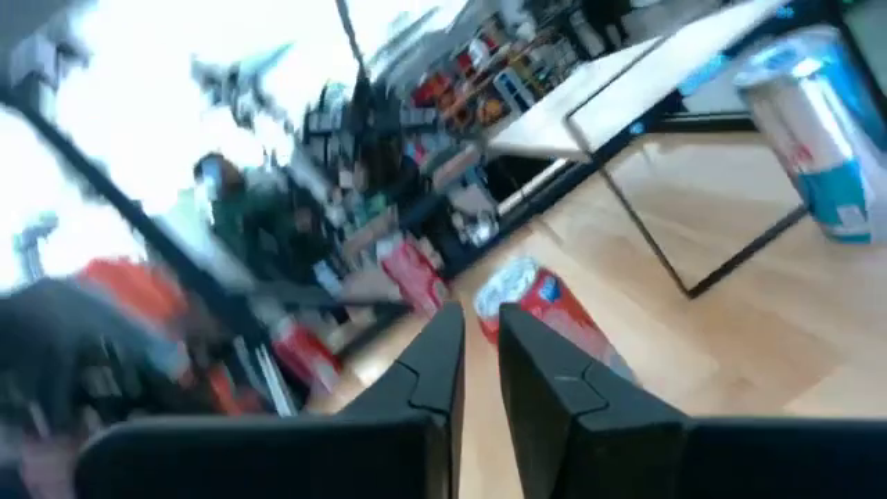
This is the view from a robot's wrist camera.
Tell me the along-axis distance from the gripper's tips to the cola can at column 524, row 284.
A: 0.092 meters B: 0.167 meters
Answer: B
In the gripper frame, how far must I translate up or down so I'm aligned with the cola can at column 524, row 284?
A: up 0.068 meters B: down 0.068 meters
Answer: B
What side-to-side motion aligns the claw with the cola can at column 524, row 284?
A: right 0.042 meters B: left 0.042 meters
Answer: A
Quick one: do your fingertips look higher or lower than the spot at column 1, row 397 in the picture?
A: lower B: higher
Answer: B
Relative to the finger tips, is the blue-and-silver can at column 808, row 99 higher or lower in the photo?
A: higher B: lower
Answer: A
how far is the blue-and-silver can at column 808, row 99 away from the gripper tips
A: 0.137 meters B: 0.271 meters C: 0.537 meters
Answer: B
